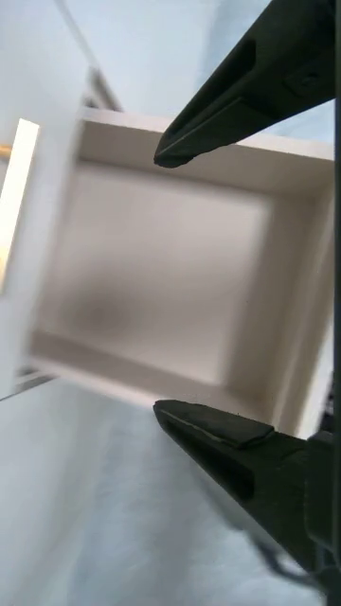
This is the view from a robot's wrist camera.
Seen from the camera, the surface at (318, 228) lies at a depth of 447 mm.
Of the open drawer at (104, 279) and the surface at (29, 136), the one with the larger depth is the open drawer at (104, 279).
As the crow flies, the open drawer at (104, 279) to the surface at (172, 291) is 122 mm.
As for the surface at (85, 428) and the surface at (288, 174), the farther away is the surface at (85, 428).
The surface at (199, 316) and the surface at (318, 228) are 224 mm apart.
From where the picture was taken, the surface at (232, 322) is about 505 mm away.
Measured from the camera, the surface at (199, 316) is 517 mm away.
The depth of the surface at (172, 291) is 535 mm.
